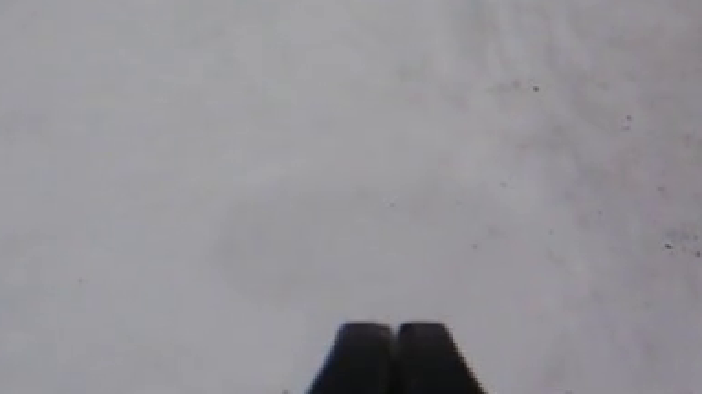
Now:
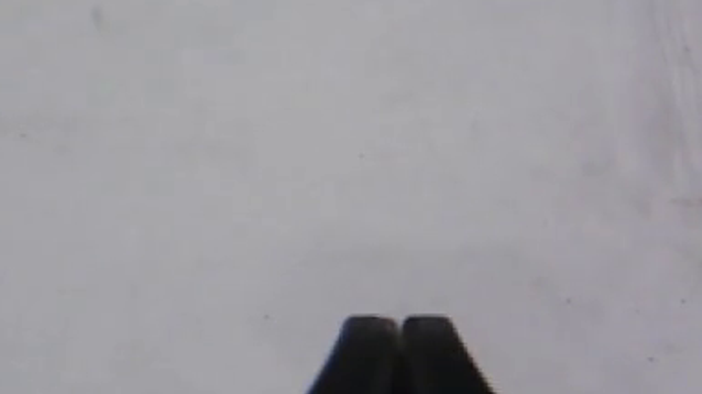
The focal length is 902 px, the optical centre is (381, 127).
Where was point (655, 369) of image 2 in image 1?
[479, 255]
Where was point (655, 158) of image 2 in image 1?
[469, 51]
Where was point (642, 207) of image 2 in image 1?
[459, 102]
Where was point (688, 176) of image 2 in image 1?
[502, 64]
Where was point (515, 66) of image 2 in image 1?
out of view
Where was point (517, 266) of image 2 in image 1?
[338, 182]
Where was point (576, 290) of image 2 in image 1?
[398, 194]
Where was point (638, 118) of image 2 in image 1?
[450, 15]
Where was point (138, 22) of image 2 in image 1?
out of view
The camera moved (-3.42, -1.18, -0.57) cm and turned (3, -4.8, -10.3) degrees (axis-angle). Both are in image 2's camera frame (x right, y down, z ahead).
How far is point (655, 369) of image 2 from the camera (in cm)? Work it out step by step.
In image 1: (479, 255)
Lens distortion: small
With the camera's turn undone = (479, 255) rotated by (-3, 4.8, 10.3) degrees = (528, 328)
Shift in x = 528 − 655 = -127 px
Pixels from centre = 528 − 381 = 147 px
Depth = (focal length × move right − pixels from centre × move ahead) / shift = (902 × (-3.42) − 147 × (-0.57)) / (-127) = (-3084.84 − (-83.79)) / (-127) = -3001.05 / (-127) = 23.6 cm
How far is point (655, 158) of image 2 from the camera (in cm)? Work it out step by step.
In image 1: (469, 51)
Lens distortion: small
With the camera's turn undone = (469, 51) rotated by (-3, 4.8, 10.3) degrees = (553, 121)
Shift in x = 553 − 655 = -102 px
Pixels from centre = 553 − 381 = 172 px
Depth = (focal length × move right − pixels from centre × move ahead) / shift = (902 × (-3.42) − 172 × (-0.57)) / (-102) = (-3084.84 − (-98.04)) / (-102) = -2986.8 / (-102) = 29.3 cm
